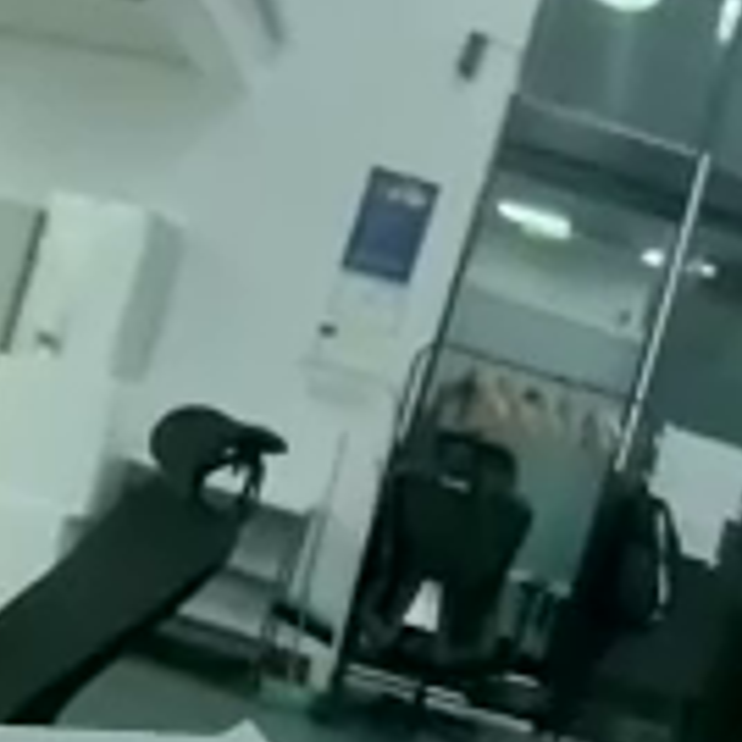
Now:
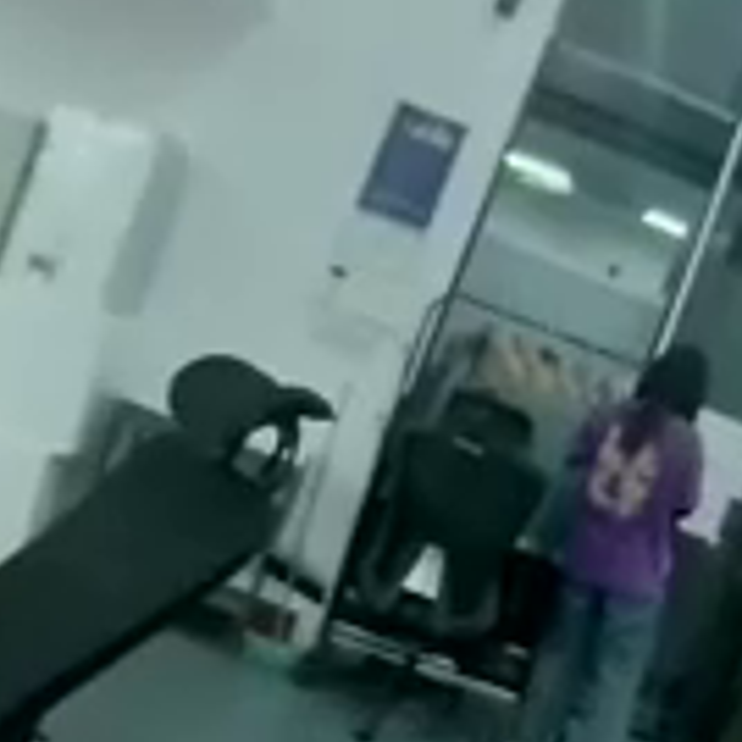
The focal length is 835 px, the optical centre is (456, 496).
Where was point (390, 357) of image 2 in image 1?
[382, 405]
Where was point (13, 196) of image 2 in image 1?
[20, 278]
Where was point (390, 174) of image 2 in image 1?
[370, 234]
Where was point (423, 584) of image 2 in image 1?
[423, 618]
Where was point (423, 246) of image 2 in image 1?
[406, 299]
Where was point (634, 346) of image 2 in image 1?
[616, 379]
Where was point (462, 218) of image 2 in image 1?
[441, 270]
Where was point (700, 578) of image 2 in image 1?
[702, 599]
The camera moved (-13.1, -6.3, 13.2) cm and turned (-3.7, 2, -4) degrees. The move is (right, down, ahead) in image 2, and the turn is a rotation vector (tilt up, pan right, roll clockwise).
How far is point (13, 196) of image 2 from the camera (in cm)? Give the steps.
Same point in image 1: (20, 278)
Lens distortion: too large to triangulate
Estimated depth ~ 262.5 cm
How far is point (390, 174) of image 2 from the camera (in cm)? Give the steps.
Same point in image 1: (370, 234)
Lens distortion: too large to triangulate
Estimated depth ~ 308.1 cm
